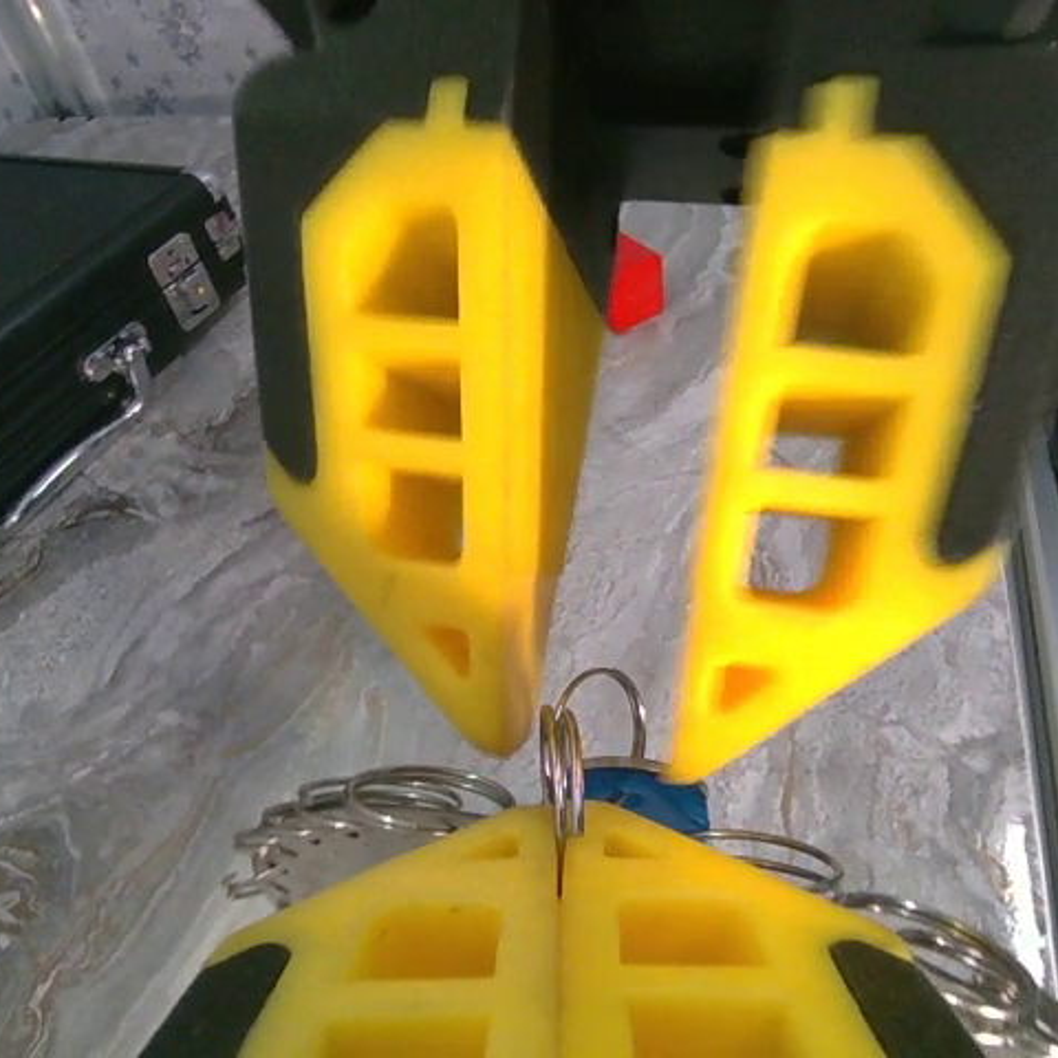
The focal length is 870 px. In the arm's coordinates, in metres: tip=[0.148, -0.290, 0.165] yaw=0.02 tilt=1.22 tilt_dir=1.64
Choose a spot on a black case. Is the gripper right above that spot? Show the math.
Black case: pixel (5, 287)
Where the gripper would land: below the picture
Error right in the picture: about -0.245 m
Error up in the picture: about 0.286 m
Picture right, in the arm's axes = (cos(yaw), sin(yaw)) = (cos(0.02), sin(0.02)) = (1.000, 0.020)
Picture up, in the arm's axes = (-sin(yaw), cos(yaw)) = (-0.020, 1.000)
Move = error right * picture right + error up * picture up = -0.245 * (1.000, 0.020) + 0.286 * (-0.020, 1.000) = (-0.251, 0.281) m
Goal = tip + move = (0.148, -0.290) + (-0.251, 0.281) = (-0.103, -0.009) m
Length of the move = sqrt((-0.251)^2 + 0.281^2) = 0.377 m
Lined up (within 0.02 m)? 0.377 >= 0.02, so no
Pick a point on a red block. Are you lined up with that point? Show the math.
Red block: pixel (635, 285)
Where the gripper would land: below the picture
Error right in the picture: about 0.021 m
Error up in the picture: about 0.317 m
Picture right, in the arm's axes = (cos(yaw), sin(yaw)) = (cos(0.02), sin(0.02)) = (1.000, 0.020)
Picture up, in the arm's axes = (-sin(yaw), cos(yaw)) = (-0.020, 1.000)
Move = error right * picture right + error up * picture up = 0.021 * (1.000, 0.020) + 0.317 * (-0.020, 1.000) = (0.015, 0.317) m
Goal = tip + move = (0.148, -0.290) + (0.015, 0.317) = (0.163, 0.027) m
Length of the move = sqrt(0.015^2 + 0.317^2) = 0.317 m
Lined up (within 0.02 m)? 0.317 >= 0.02, so no
